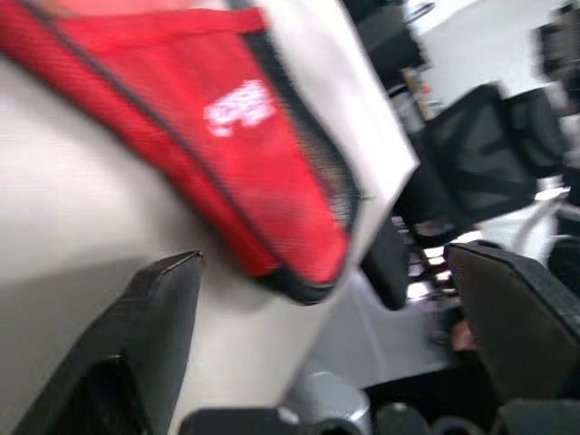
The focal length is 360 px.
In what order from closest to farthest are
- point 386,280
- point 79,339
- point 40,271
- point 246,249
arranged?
point 79,339, point 40,271, point 246,249, point 386,280

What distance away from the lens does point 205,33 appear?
150 mm

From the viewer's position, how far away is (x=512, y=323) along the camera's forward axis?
7.3 cm

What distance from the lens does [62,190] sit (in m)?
0.092

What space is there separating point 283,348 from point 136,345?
0.093 m

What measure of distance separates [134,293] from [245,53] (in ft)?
0.465

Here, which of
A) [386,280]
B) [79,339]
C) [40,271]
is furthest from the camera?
[386,280]

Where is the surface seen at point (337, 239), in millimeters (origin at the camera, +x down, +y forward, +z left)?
(9, 175, -23)

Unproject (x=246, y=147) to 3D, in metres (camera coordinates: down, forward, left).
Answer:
(-0.029, 0.142, 0.017)

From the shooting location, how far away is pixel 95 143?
10.3cm

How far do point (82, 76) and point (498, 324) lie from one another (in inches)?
4.65

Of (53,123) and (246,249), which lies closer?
(53,123)

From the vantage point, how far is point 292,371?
147mm

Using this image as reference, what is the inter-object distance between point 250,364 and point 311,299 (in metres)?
0.034

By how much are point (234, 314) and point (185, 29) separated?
110 millimetres

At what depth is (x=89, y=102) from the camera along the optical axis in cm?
9.7

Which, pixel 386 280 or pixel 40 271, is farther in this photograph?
pixel 386 280

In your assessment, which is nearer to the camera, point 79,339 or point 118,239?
point 79,339

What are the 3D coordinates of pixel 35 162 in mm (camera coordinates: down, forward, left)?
(-15, 89, 64)

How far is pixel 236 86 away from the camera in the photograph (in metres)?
0.155

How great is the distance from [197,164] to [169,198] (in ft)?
0.050

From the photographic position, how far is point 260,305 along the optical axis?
14.2 centimetres

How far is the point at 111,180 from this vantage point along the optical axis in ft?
0.340
